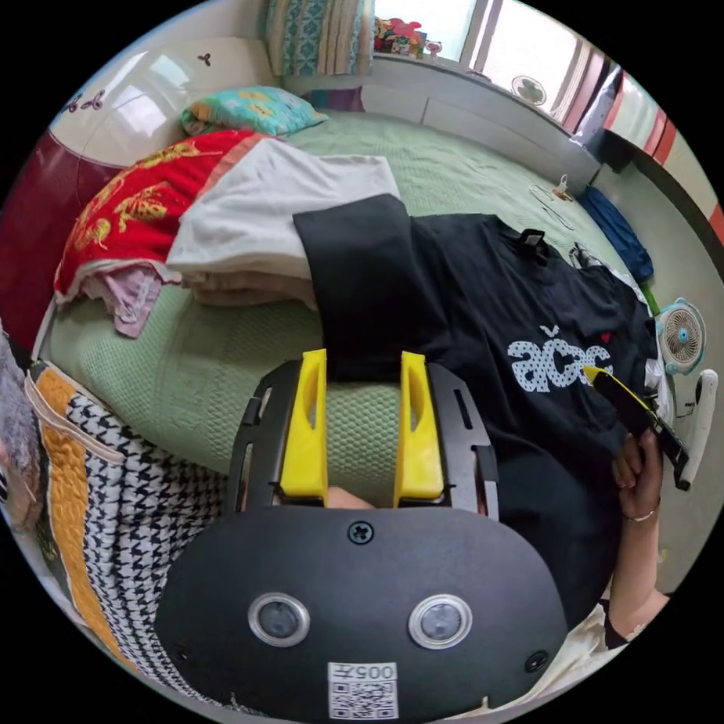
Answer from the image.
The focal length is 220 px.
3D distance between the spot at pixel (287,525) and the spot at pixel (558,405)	40.6 cm
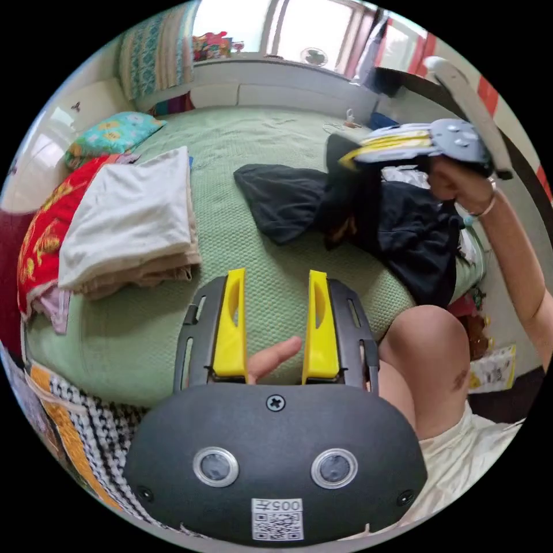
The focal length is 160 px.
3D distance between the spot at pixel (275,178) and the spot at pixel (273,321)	32.1 cm
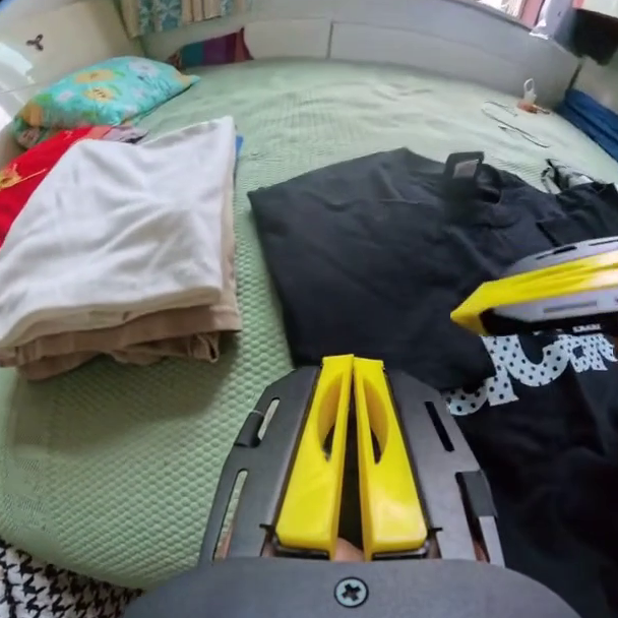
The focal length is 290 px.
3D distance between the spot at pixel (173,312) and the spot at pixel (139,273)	4.3 cm
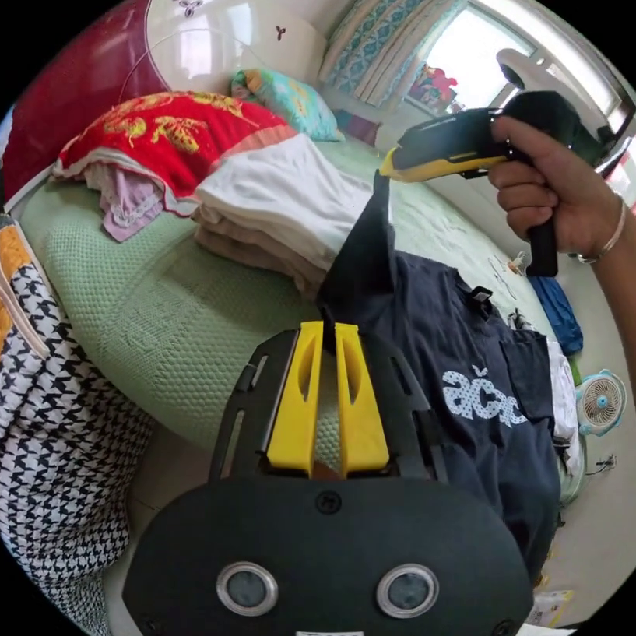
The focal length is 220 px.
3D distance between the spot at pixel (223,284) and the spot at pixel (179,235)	11.3 cm
